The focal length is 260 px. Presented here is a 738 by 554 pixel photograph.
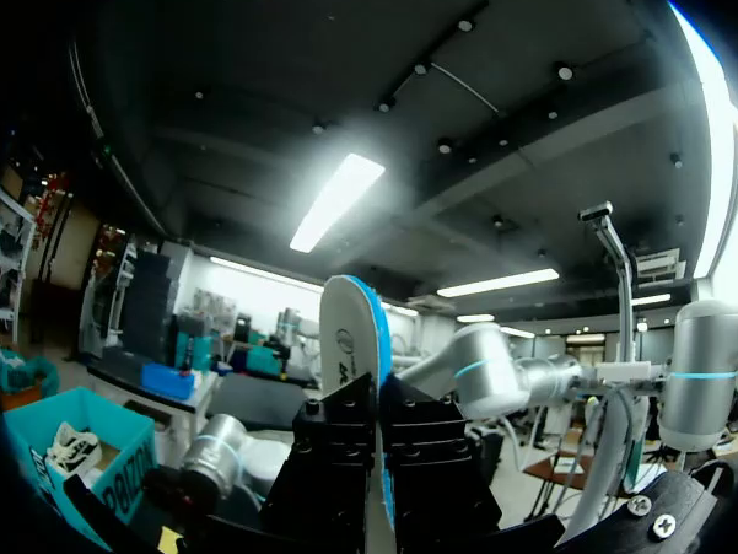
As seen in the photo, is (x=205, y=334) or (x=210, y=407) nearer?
(x=210, y=407)

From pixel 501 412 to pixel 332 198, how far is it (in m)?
2.225

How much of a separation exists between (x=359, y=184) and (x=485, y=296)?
4.105 metres

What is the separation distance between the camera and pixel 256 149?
237.8cm

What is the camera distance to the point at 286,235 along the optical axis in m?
4.534

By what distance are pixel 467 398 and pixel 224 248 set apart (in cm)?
541.8

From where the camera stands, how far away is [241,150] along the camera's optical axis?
2381 millimetres

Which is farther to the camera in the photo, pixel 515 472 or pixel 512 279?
pixel 512 279

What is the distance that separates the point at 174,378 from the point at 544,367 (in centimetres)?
163.7

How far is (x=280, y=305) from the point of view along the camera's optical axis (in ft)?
17.216

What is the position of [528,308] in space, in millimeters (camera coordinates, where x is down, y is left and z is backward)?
(695, -3579, -5016)

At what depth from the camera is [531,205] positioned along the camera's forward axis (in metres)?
2.619

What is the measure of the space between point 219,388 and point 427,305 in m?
4.577

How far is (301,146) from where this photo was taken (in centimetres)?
260.9

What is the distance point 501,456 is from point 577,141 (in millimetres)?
3484

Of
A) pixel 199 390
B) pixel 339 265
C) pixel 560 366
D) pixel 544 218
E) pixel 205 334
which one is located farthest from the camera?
pixel 339 265

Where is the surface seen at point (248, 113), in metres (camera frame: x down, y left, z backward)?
(-1.771, 1.319, -2.177)

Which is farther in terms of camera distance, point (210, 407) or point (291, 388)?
point (291, 388)

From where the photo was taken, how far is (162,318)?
1364 mm

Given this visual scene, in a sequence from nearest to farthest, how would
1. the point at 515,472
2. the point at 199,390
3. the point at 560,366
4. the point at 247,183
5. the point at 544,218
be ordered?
1. the point at 560,366
2. the point at 199,390
3. the point at 515,472
4. the point at 544,218
5. the point at 247,183

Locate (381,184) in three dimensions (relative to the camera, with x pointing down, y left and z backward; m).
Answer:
(-1.112, -0.140, -2.992)

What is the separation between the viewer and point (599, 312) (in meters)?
3.949

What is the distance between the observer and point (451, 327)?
18.181 ft
